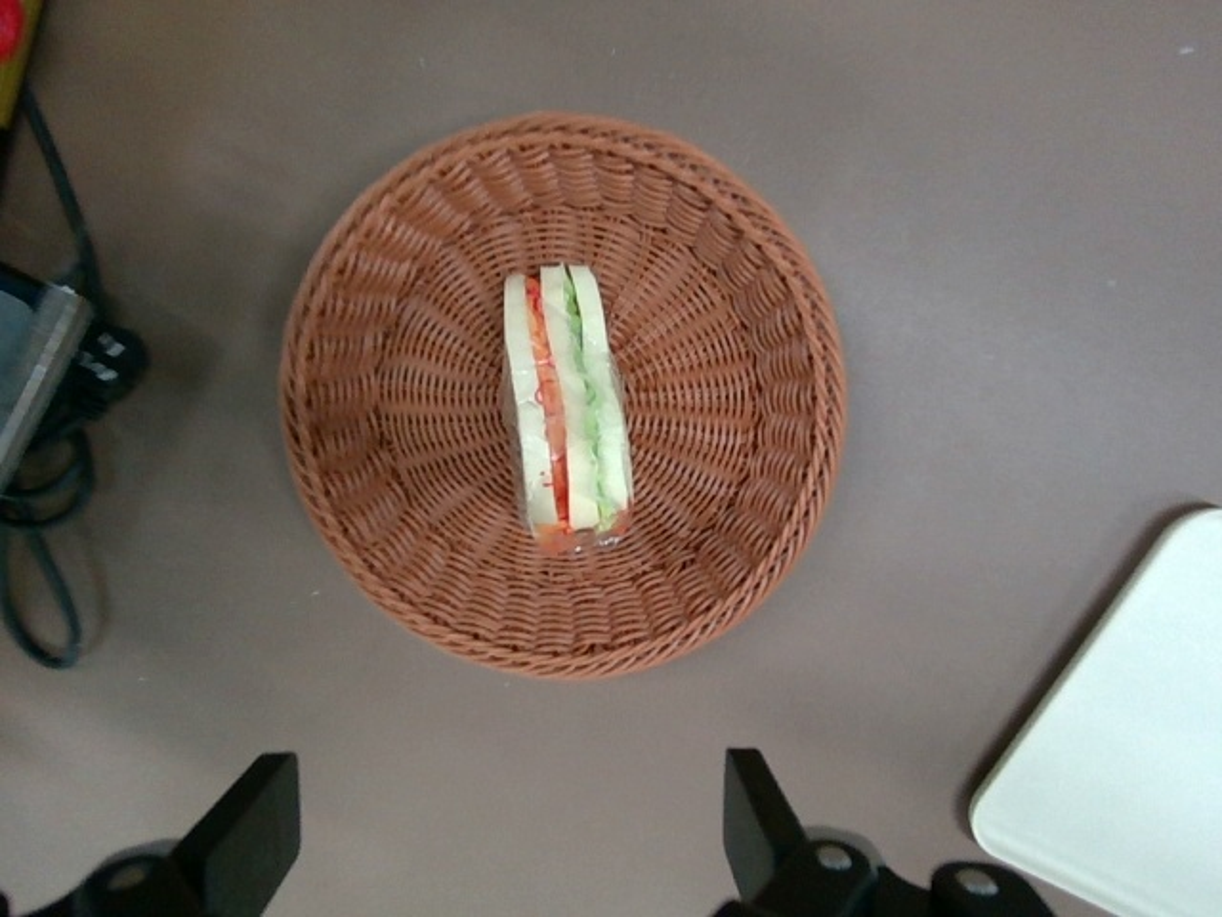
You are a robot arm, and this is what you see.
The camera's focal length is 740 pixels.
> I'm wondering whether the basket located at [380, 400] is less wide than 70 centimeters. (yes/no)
Yes
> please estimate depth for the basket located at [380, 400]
About 42.8 centimeters
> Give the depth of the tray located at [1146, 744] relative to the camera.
About 47.4 centimeters
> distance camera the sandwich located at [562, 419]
About 33.9 centimeters
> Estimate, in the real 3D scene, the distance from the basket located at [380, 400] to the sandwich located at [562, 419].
About 14.4 centimeters
